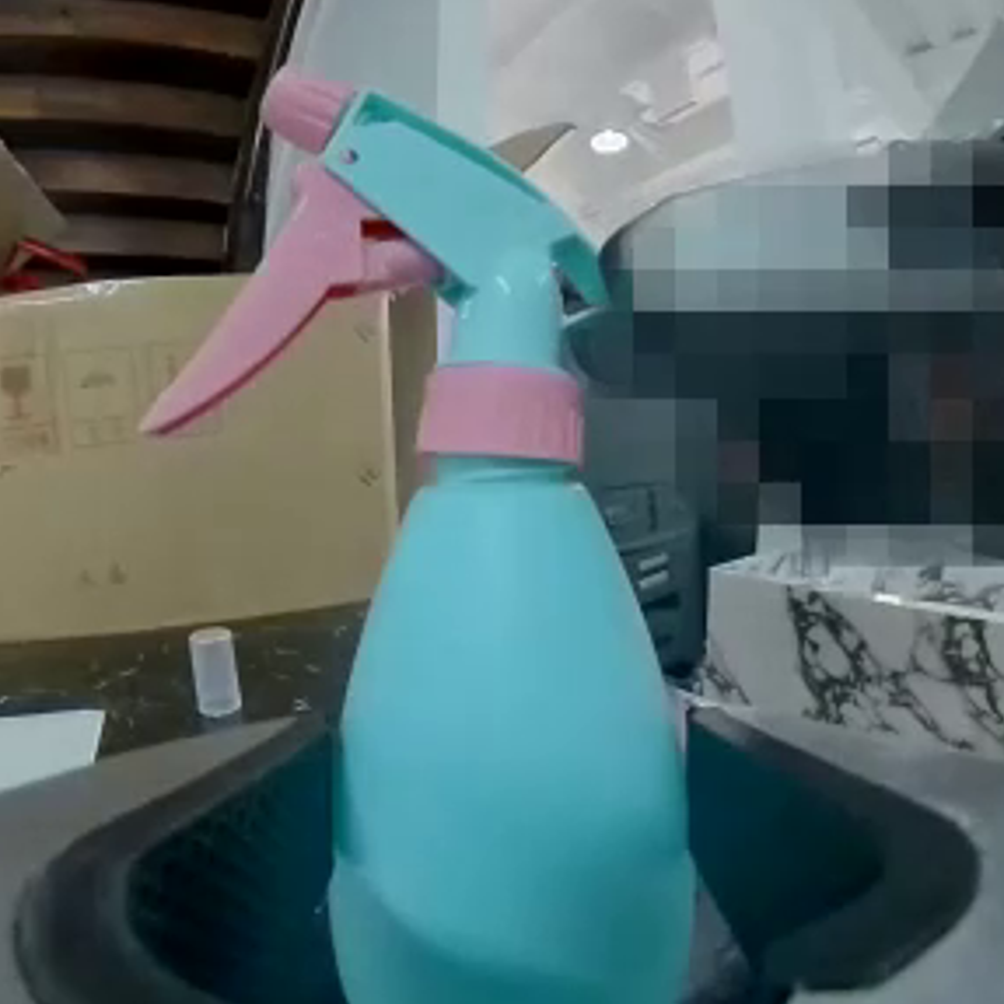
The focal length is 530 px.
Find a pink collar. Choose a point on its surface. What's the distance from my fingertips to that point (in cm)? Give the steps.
Where the fingertips would meet: at (533, 709), depth: about 11.0 cm
Pink collar: at (502, 407), depth: about 8.0 cm
Ahead = object depth - fingertip depth = 8.0 - 11.0 = -3.0 cm
Right of the fingertips: about -0.7 cm
Down from the fingertips: about -6.3 cm
Total distance = sqrt(ahead^2 + right^2 + down^2) = sqrt((-3.0)^2 + (-0.7)^2 + (-6.3)^2) = 7.0 cm
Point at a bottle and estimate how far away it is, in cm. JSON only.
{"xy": [512, 771], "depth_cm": 6.9}
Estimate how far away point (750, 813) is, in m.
0.063
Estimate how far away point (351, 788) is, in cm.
7.7
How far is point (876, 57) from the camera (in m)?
1.362
